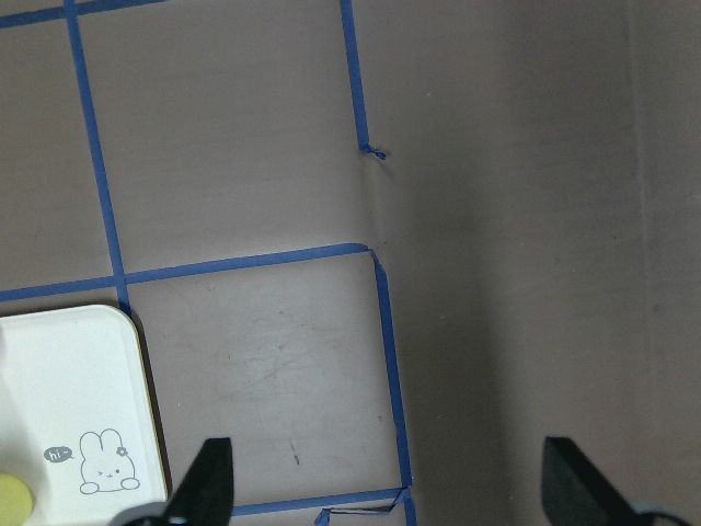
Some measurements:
[request] How far is the spot at pixel (266, 202) from me, looking through this camera, in cm?
[reply] 45.8
[request] Can you estimate how far the spot at pixel (249, 205) is from the spot at pixel (260, 289), in cm?
[reply] 7.8
[request] In this picture, how far from the camera is the spot at pixel (424, 374), in cm?
[reply] 47.3
[request] What depth would a depth sensor at the camera report for the spot at pixel (249, 205), in cm?
[reply] 45.8
[request] What's the depth to the spot at pixel (195, 55), in cm?
[reply] 44.3
[request] distance from camera to the spot at pixel (260, 289), in cm?
[reply] 46.7
[request] How far from the camera would you say the spot at pixel (365, 181) is, in cm?
[reply] 45.3
[request] The spot at pixel (233, 167) is how far from the spot at pixel (266, 202), in cm?
[reply] 4.2
